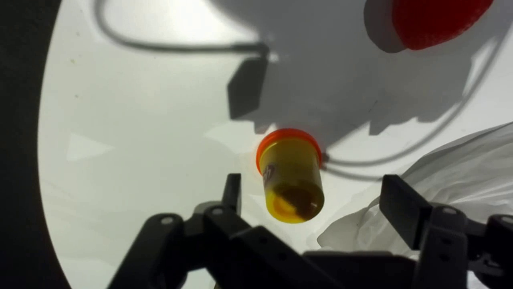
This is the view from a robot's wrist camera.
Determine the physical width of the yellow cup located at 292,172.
I'd say 37 mm.
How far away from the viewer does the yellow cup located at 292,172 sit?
181 mm from the camera.
